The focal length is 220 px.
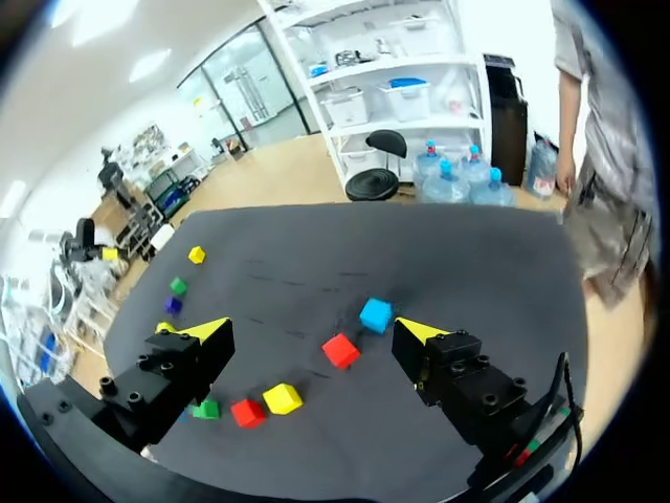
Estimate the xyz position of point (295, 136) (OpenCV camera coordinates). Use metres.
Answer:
(-0.423, -1.854, 3.504)

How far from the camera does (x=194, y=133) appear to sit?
12.979 feet

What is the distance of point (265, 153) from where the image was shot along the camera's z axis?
11.487 feet

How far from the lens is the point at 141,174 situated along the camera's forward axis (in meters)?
3.244

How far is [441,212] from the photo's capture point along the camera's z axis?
0.368m

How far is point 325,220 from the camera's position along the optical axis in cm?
46.2

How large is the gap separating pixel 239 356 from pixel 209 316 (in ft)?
0.412

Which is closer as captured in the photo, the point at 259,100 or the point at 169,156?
the point at 259,100

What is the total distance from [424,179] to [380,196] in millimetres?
300

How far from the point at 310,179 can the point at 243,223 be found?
1.784 m

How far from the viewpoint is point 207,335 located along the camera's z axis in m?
0.082

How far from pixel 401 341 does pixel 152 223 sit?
9.411ft

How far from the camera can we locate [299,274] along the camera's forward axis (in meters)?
0.385

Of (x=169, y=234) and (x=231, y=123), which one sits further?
(x=231, y=123)

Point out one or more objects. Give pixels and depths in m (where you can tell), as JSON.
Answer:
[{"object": "yellow cube", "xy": [163, 326]}, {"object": "green cube", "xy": [206, 410], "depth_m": 0.219}]

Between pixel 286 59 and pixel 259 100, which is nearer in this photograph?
pixel 286 59

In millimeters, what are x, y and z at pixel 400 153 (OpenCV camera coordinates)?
(424, -478, 1048)

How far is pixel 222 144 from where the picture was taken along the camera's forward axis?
13.211 ft
